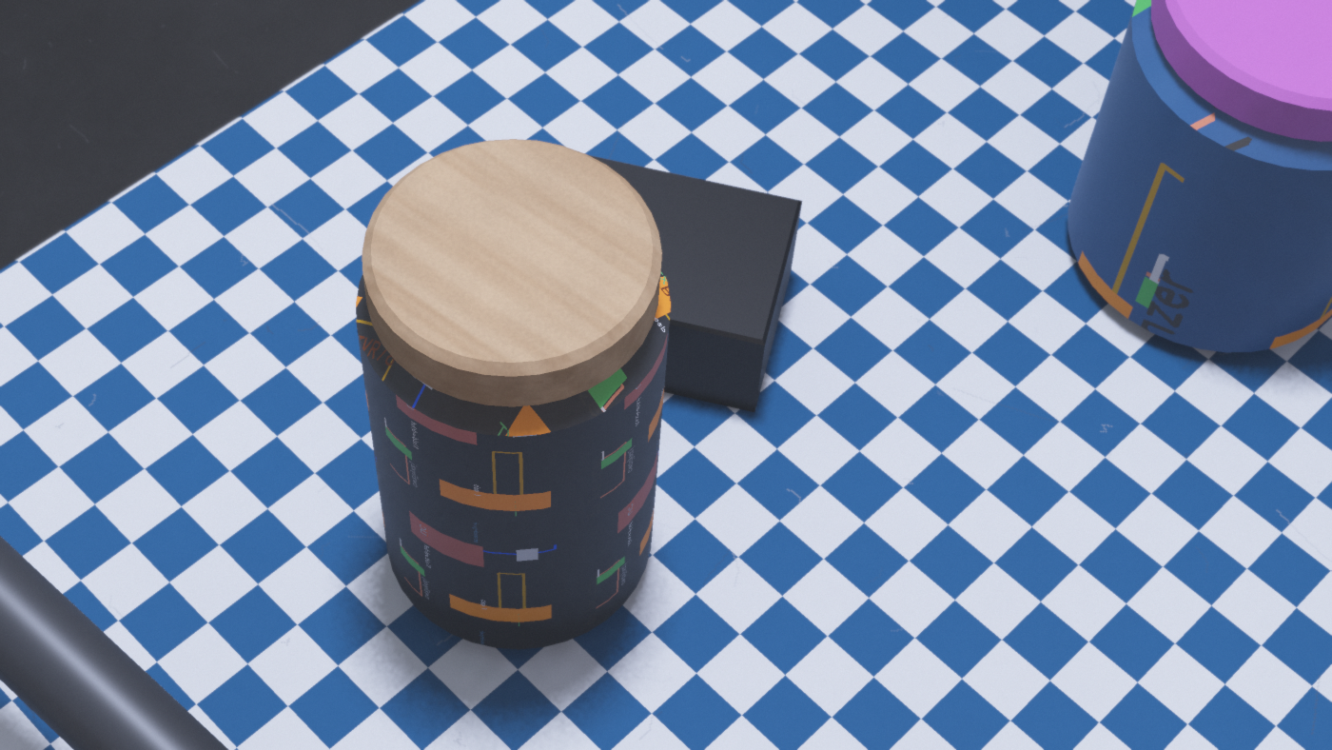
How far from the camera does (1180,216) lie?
52.3 centimetres

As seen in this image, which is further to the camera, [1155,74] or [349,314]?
[349,314]

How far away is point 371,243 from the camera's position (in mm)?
418

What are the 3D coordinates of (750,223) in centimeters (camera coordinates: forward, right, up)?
(54.1, 2.3, 4.1)

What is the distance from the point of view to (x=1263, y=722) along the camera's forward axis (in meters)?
0.50

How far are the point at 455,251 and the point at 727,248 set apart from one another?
13.3 centimetres

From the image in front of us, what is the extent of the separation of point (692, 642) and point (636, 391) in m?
0.10

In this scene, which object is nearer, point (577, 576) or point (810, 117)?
point (577, 576)

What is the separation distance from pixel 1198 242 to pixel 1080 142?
0.09 metres

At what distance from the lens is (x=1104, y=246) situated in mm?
556

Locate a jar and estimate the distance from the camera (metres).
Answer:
(515, 387), 0.407 metres

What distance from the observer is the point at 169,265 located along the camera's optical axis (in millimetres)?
566

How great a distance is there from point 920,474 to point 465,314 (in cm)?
17.4

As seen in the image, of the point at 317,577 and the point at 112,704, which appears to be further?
the point at 317,577

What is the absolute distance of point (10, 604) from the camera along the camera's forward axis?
1.396 ft

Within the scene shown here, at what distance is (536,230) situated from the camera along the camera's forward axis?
42.2 cm

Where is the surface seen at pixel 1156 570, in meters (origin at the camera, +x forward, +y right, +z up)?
(0.525, 0.128, -0.051)

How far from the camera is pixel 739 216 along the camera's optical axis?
21.35 inches
